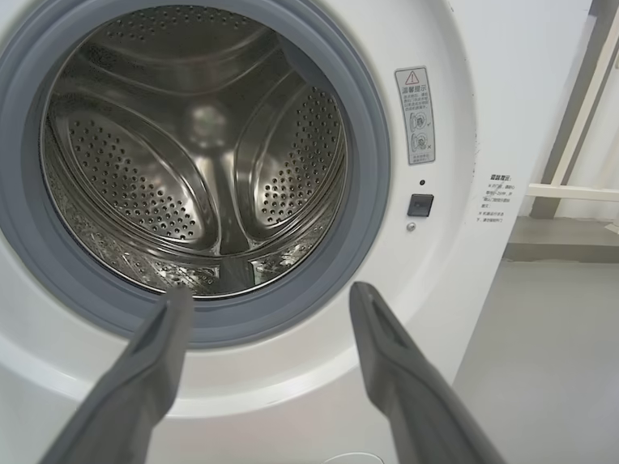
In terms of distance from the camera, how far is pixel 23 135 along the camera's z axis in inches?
11.54

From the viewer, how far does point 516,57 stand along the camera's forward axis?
1.001 ft

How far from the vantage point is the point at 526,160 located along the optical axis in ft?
1.11

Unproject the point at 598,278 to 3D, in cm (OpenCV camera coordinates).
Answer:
(106.6, 17.2, 148.4)

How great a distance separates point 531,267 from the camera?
1419mm

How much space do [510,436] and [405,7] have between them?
815mm

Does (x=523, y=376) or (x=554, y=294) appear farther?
(x=554, y=294)

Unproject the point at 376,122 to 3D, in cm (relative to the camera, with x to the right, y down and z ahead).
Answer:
(5.5, -9.0, 33.6)

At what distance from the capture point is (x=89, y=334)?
37.4cm

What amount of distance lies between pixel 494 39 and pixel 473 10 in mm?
27

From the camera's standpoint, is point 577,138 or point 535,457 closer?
point 535,457

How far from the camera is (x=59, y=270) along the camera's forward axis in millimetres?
349

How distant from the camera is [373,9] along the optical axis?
294 mm

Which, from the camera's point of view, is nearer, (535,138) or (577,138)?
(535,138)

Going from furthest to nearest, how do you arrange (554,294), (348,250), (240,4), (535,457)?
(554,294)
(535,457)
(348,250)
(240,4)

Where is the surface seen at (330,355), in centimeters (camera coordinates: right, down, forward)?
(2.3, 13.5, 42.2)

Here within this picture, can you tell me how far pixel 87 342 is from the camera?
0.38 m

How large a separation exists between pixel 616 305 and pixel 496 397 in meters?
0.79

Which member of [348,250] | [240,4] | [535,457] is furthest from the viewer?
[535,457]

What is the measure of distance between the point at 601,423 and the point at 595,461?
13.5 centimetres

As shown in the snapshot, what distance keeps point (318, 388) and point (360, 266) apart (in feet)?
0.47

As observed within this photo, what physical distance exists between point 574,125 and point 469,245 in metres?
1.36

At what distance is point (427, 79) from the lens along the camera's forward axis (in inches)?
12.83
